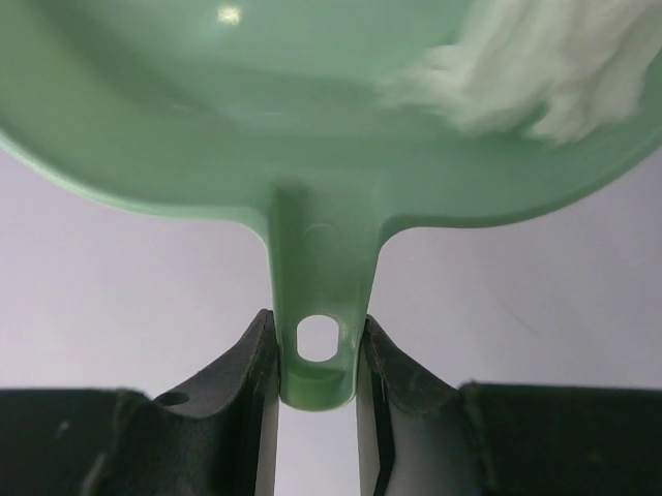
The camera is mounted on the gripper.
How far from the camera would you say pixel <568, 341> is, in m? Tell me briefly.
From the lens, pixel <568, 341> is about 0.390 meters away.
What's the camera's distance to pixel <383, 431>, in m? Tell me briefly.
Pixel <383, 431> has a depth from the camera of 0.071 meters.
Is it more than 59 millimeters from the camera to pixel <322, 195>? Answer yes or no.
Yes.
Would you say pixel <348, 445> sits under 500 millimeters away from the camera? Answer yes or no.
Yes.
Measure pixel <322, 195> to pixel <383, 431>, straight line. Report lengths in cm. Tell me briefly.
Straight-line distance, pixel <322, 195> to pixel <383, 431>: 5.2 centimeters.
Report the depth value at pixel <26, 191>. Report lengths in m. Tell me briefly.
The range from the camera to pixel <26, 191> is 0.340 meters.
